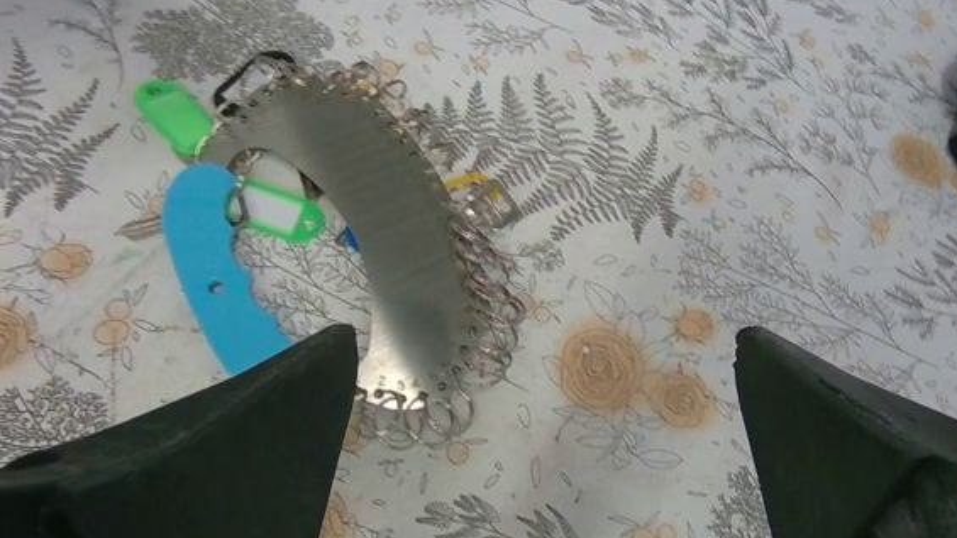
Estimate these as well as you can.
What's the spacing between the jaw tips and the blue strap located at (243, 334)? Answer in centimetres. around 17.9 centimetres
